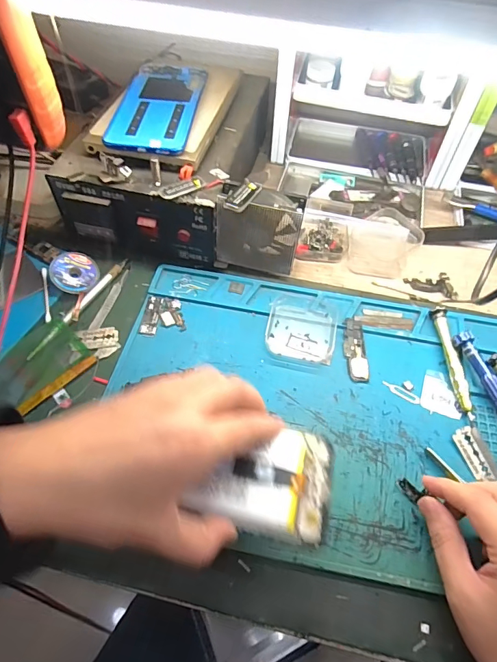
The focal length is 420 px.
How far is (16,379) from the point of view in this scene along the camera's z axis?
362 mm

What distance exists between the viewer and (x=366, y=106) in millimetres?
486

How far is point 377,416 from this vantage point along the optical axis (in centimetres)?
35.6

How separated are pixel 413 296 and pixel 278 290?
14.3 cm

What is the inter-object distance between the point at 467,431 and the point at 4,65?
1.407 ft

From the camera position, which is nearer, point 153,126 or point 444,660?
point 444,660

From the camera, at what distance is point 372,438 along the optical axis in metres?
0.344

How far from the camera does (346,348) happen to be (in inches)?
15.30

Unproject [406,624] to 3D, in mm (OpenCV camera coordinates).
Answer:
(103, 193, 274)

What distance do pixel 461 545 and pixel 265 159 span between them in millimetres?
478

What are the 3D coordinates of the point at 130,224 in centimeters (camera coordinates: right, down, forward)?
(-11.6, -10.5, 41.1)

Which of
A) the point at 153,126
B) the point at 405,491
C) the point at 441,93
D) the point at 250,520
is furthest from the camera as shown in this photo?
the point at 441,93

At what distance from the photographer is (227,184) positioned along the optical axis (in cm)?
39.3

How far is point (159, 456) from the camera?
21.0 centimetres

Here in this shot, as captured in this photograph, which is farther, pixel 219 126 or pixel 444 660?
pixel 219 126

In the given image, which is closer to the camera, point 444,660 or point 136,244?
point 444,660

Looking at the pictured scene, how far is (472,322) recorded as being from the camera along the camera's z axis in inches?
16.18

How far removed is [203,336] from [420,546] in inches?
9.58

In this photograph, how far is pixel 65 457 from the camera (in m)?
0.193

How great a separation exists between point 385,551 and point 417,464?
0.072 metres

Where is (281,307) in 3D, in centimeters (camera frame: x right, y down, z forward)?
(3.3, -2.3, 41.1)

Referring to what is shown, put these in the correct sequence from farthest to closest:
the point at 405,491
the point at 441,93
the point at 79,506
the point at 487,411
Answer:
the point at 441,93 → the point at 487,411 → the point at 405,491 → the point at 79,506

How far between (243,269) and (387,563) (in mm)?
295
